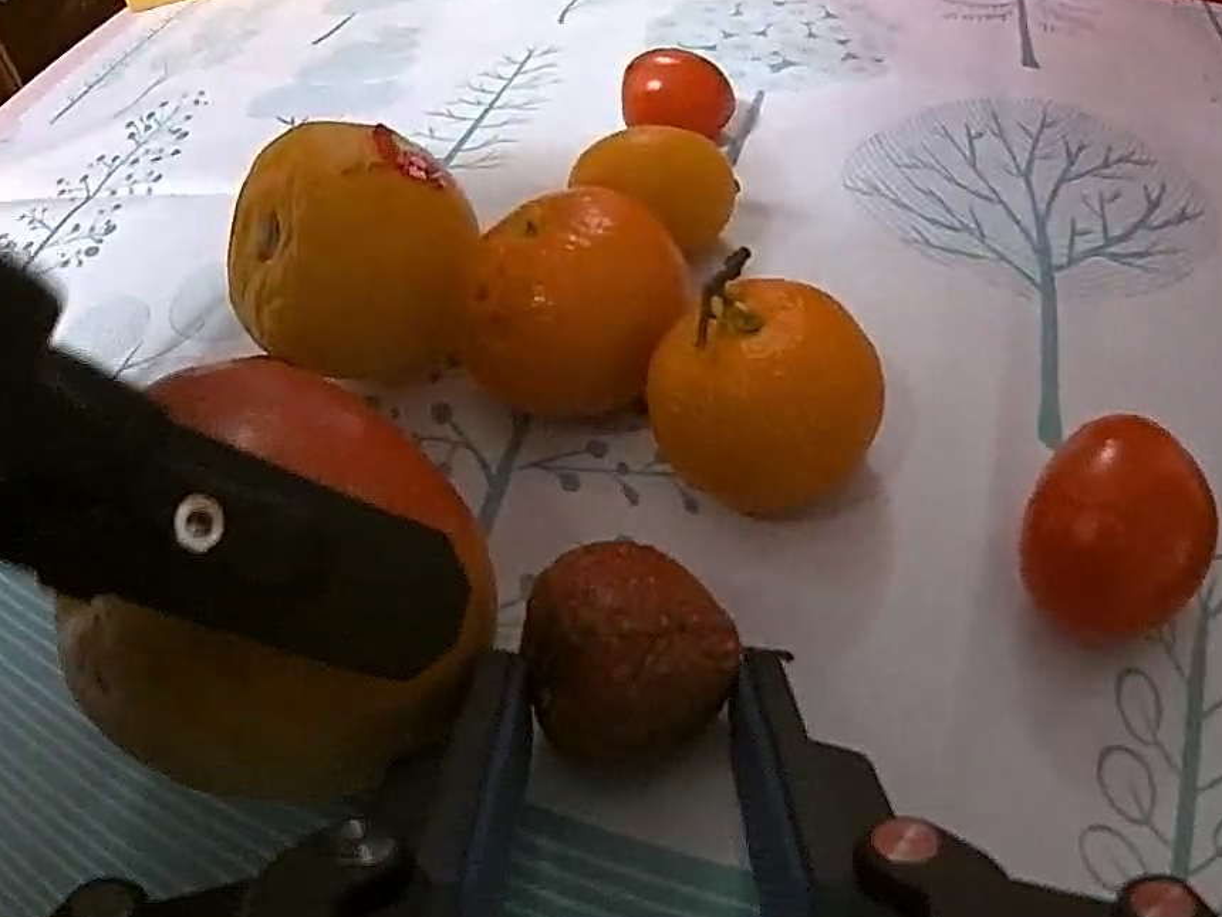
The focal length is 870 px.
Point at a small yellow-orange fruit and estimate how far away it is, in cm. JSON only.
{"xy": [655, 181], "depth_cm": 17.7}
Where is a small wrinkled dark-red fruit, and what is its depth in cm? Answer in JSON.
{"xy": [625, 651], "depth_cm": 10.9}
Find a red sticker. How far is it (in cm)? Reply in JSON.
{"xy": [405, 157], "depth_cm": 16.1}
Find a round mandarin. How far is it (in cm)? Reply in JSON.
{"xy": [574, 304], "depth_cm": 14.7}
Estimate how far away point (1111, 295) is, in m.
0.171
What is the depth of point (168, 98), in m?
0.325
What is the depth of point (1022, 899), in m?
0.070
